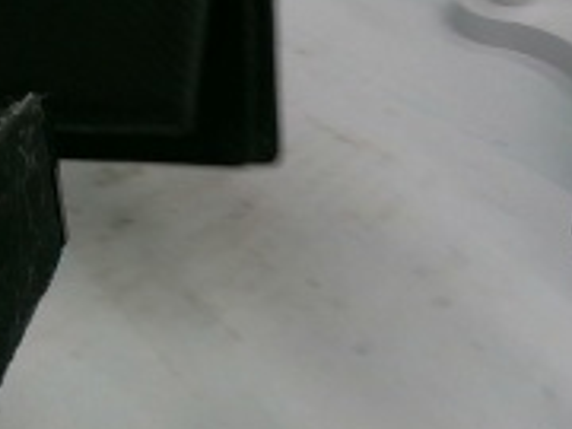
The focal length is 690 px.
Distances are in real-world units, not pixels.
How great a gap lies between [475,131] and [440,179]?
0.035 m

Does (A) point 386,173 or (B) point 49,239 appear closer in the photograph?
(B) point 49,239

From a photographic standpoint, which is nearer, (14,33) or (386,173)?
(14,33)

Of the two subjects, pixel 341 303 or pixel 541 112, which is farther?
pixel 541 112

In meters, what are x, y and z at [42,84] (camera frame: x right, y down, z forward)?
(-0.058, -0.031, 0.163)

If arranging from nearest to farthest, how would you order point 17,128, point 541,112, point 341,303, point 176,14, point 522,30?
point 17,128 < point 176,14 < point 341,303 < point 541,112 < point 522,30

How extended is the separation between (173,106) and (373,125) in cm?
17.5

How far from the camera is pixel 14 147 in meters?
0.088

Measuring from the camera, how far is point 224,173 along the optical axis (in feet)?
0.958

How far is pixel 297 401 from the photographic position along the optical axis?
0.705 feet

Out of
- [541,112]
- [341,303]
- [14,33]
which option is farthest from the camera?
[541,112]

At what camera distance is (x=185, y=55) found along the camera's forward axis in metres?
0.142

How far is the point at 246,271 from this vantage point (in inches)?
9.95

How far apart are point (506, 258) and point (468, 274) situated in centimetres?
1.6

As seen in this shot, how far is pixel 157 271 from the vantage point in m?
0.256

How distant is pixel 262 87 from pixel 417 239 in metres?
0.128

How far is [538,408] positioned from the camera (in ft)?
0.679

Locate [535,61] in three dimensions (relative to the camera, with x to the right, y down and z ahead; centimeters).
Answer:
(11.9, -7.3, 32.9)

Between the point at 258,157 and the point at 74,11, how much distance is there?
2.21 inches

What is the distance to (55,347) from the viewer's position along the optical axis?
237 millimetres

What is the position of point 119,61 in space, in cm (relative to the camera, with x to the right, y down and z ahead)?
(-3.7, -3.4, 15.1)

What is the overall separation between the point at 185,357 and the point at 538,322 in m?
0.115

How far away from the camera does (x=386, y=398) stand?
0.213 meters
